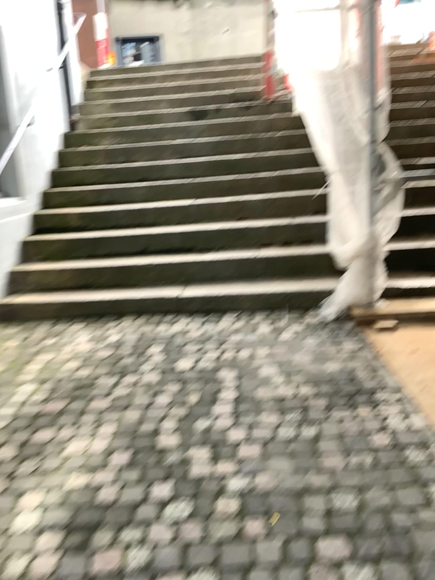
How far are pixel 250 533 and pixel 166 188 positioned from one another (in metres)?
3.43

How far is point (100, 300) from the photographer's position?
3.68 m

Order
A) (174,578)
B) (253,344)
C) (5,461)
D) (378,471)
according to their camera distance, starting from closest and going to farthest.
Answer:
(174,578), (378,471), (5,461), (253,344)

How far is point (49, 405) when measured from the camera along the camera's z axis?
259 cm

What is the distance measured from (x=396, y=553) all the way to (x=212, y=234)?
2837mm

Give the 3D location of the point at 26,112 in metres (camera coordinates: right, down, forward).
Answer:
(-1.53, -1.42, 4.30)

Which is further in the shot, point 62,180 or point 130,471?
point 62,180

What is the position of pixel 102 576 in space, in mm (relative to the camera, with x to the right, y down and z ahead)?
(-352, 877, 1681)

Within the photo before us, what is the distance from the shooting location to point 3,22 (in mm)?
4060

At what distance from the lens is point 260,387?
2.61 meters

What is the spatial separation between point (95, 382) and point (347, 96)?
2766mm

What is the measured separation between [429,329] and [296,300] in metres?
0.84

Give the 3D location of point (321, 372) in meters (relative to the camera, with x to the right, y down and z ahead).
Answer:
(0.51, 0.40, 2.68)

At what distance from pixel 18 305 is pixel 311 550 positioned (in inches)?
104

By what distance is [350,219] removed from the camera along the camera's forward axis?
3302 millimetres

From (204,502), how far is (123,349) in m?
1.31

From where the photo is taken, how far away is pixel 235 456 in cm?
216

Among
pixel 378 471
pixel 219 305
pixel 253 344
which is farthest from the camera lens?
pixel 219 305

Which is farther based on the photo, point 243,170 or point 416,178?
point 243,170

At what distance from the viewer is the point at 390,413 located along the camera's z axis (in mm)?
2321

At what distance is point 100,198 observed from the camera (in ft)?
15.2

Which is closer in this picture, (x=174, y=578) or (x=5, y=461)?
(x=174, y=578)

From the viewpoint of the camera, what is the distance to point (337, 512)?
185 centimetres
